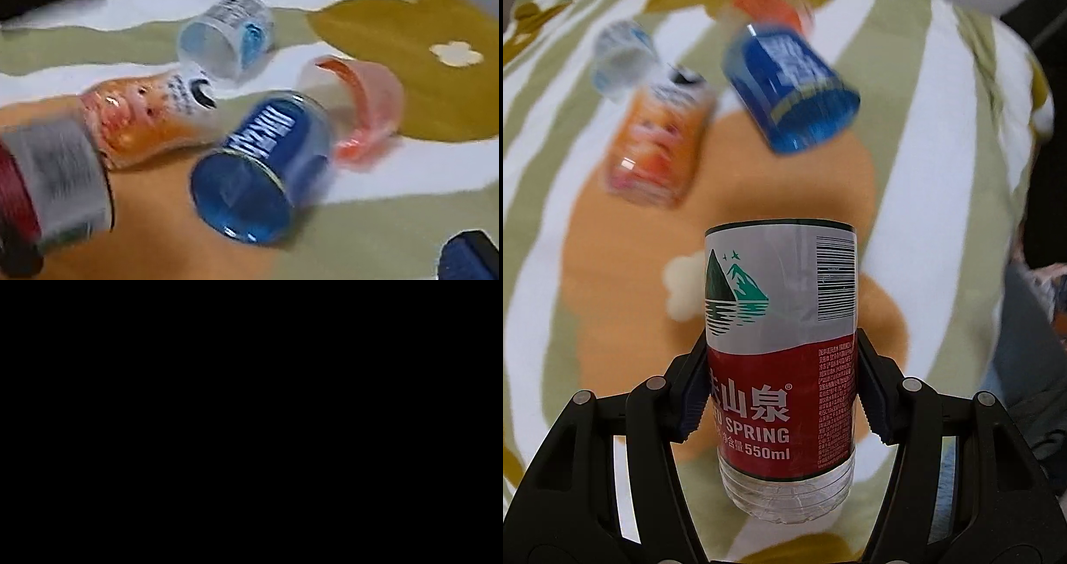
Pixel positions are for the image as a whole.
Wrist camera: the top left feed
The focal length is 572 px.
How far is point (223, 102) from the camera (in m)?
0.425
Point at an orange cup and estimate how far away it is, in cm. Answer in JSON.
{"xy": [148, 117], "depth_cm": 35.2}
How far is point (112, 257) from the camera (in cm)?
29.5
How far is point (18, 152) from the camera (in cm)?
21.3
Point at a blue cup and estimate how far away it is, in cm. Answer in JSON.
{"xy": [270, 167], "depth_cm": 29.9}
